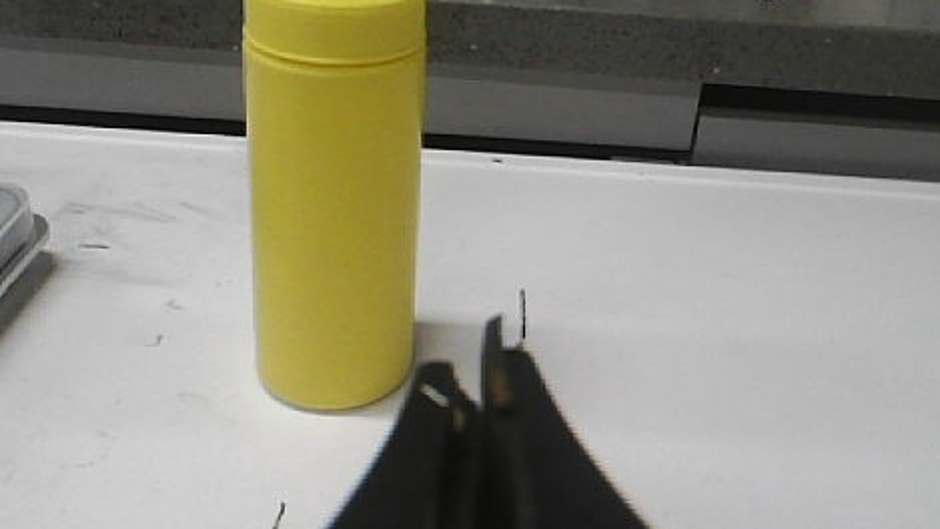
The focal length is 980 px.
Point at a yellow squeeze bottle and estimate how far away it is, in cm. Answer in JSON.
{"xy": [333, 35], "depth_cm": 31.3}
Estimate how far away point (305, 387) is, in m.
0.377
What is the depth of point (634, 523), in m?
0.078
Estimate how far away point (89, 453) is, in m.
0.357
